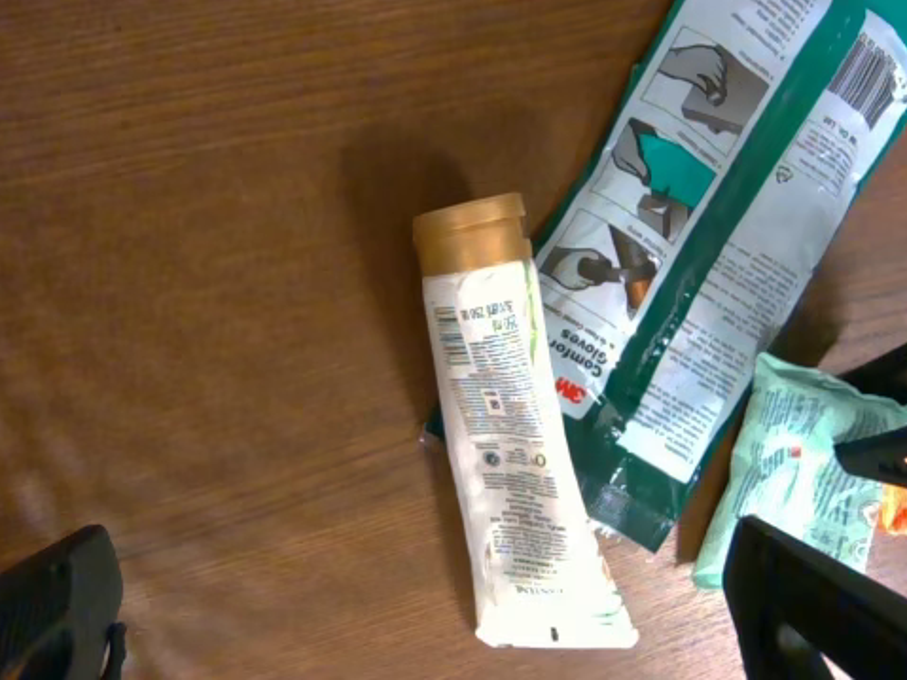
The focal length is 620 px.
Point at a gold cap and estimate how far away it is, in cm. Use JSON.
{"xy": [468, 235], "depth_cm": 24.0}
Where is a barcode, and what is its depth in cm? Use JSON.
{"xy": [864, 84], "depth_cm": 29.4}
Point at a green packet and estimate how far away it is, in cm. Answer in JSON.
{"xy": [792, 487], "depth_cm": 29.7}
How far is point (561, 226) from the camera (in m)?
0.286
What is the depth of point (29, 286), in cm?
26.1
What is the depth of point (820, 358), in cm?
32.5
